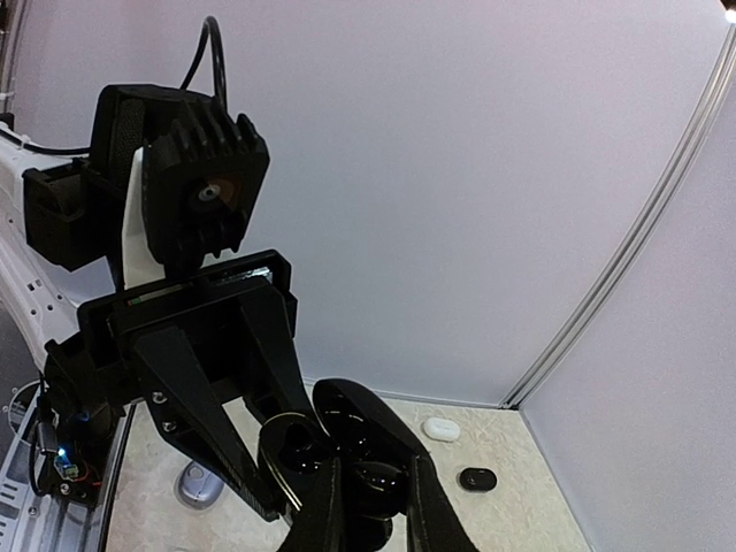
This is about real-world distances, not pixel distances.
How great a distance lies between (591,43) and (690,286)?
0.418m

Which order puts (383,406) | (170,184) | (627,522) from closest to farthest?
(170,184)
(383,406)
(627,522)

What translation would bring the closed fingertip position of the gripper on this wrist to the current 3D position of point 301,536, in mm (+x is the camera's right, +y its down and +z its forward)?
(-13, -5, -34)

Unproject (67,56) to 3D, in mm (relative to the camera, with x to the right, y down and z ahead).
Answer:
(-364, -262, 324)

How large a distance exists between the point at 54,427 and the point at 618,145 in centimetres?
83.3

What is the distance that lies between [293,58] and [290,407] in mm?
396

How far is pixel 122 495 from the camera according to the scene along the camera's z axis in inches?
12.41

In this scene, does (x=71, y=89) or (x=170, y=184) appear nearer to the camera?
(x=170, y=184)

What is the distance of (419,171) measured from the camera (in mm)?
499

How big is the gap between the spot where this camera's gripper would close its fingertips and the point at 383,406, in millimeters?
27

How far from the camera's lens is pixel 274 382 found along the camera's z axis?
138mm

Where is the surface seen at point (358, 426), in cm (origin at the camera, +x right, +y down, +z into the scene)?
(-0.3, 4.6, 11.2)

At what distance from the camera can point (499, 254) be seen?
59.5 cm

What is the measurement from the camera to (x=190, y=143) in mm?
94

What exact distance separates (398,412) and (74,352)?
489 mm

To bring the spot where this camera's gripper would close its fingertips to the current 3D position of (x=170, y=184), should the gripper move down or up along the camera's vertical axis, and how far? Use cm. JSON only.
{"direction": "up", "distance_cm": 7.7}

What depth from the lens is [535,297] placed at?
662 mm

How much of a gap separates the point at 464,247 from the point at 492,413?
360 millimetres

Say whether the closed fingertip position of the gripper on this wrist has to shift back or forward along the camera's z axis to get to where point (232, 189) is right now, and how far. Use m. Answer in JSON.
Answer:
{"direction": "forward", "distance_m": 0.020}

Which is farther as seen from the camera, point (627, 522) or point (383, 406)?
point (627, 522)

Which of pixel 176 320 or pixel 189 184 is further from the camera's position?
pixel 176 320

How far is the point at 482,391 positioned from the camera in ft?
2.557

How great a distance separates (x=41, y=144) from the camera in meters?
0.368

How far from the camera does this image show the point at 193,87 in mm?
388

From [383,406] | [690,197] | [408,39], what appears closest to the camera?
[383,406]

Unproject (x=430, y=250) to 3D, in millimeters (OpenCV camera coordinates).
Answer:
(89, -35, 566)

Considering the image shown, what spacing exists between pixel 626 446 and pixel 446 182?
1.758ft
